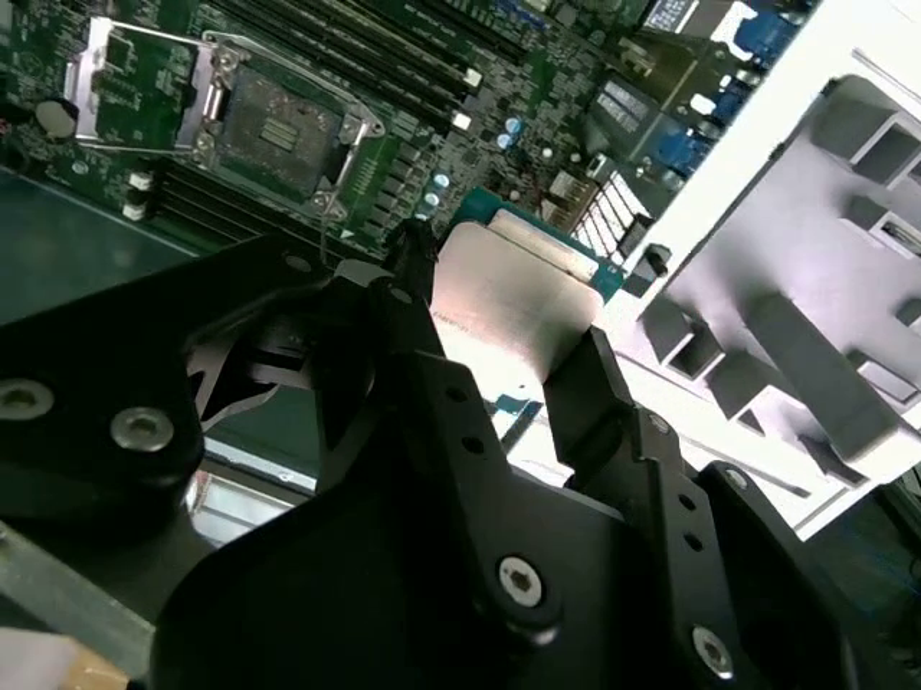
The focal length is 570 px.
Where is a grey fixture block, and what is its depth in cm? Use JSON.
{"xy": [871, 439], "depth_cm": 26.1}
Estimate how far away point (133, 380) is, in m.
0.068
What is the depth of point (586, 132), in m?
0.310
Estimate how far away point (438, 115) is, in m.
0.308
